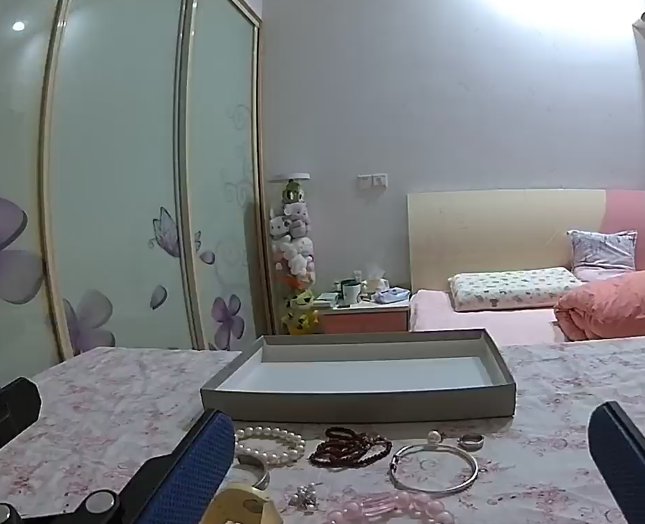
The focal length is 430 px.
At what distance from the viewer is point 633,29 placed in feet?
6.319

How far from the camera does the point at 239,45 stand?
2265mm

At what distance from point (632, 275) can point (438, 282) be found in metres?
1.180

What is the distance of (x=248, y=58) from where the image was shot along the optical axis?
239.3 cm

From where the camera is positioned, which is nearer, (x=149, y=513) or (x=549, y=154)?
(x=149, y=513)

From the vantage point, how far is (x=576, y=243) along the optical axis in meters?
2.034

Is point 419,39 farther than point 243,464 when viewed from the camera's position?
Yes

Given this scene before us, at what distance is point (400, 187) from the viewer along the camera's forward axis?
240.4 cm

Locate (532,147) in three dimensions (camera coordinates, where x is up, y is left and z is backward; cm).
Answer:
(68.7, -118.2, -219.3)

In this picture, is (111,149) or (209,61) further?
(209,61)

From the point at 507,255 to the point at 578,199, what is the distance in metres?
0.547

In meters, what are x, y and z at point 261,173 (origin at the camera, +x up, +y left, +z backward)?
(0.542, 0.385, -2.592)

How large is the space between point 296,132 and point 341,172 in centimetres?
38.0

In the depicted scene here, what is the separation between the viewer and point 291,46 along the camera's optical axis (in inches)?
97.78

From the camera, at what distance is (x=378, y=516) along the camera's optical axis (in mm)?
253

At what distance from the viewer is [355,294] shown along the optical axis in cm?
228.4

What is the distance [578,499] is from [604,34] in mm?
2868

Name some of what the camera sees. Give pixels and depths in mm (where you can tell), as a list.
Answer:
- pearl bracelet [272,443]
- empty grey tray [358,401]: 390 mm
- small ring [473,441]
- thin silver bangle [434,467]
